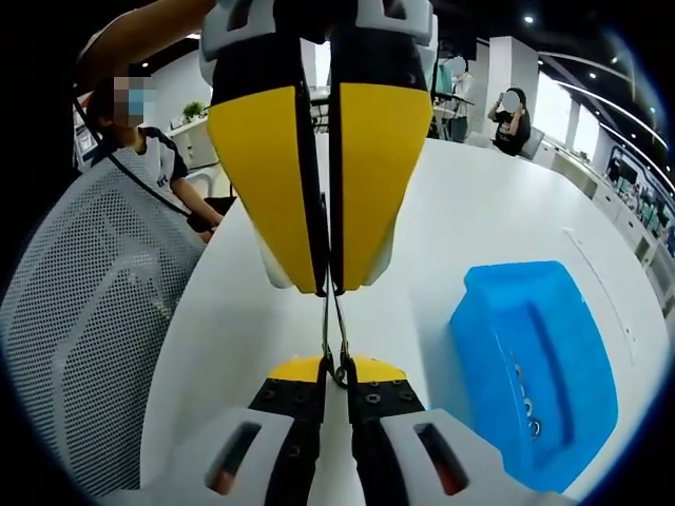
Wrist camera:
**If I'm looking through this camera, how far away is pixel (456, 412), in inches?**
4.1 inches.

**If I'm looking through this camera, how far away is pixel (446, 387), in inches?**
4.6 inches.

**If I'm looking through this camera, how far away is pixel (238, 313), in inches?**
6.4 inches.

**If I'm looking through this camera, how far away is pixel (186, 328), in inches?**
5.8 inches.

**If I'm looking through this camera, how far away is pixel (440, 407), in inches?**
4.3 inches.

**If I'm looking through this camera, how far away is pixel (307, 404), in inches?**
2.6 inches.

